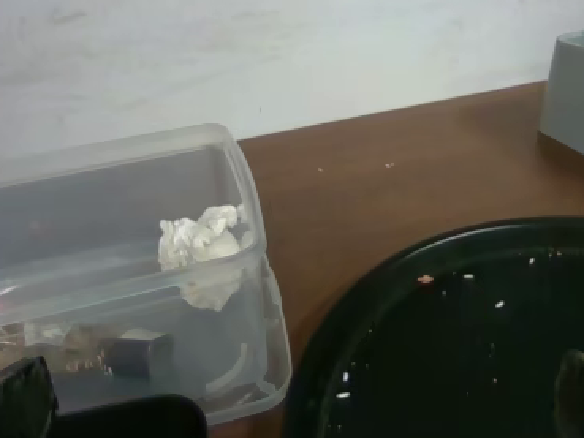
Which is closer: pixel <295, 54>, pixel <168, 233>?
pixel <168, 233>
How far would I have to move to get from pixel <295, 54> to pixel <179, 179> in a straight line? Report lengths in millimetres.
272 mm
Is pixel <372, 274> nearer the camera than pixel <325, 211> is? Yes or no?
yes
How far away does pixel <179, 179> sit from the point where this was shot? Report lengths in millimetres.
397 mm
checking depth order, pixel <348, 60> or pixel <106, 171> nearer the camera?
pixel <106, 171>
